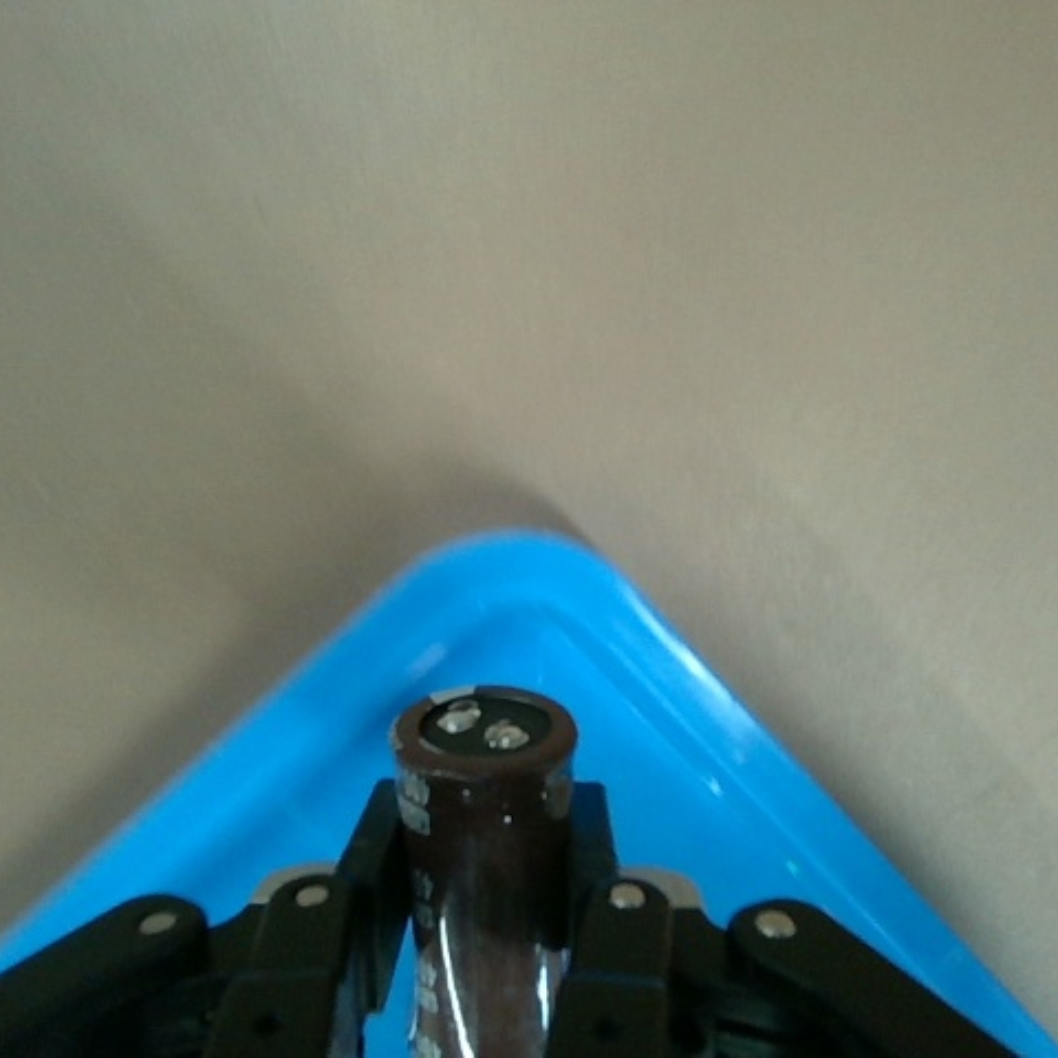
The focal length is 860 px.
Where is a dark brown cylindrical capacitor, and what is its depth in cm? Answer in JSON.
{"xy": [483, 754], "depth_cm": 13.0}
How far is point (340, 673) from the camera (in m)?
0.191
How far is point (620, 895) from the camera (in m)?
0.118
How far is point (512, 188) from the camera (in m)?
0.201
